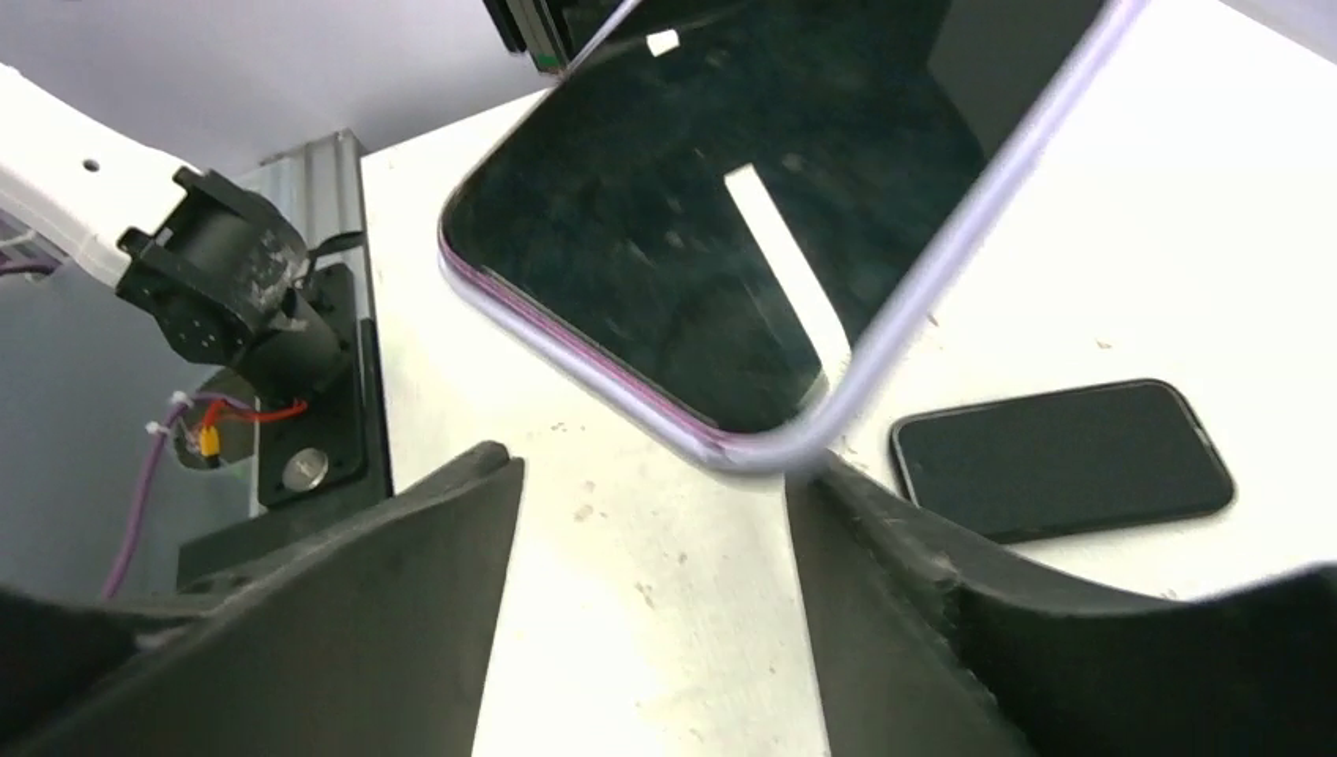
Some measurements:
At its longest, the phone at (1088, 458) measures roughly 151 mm.
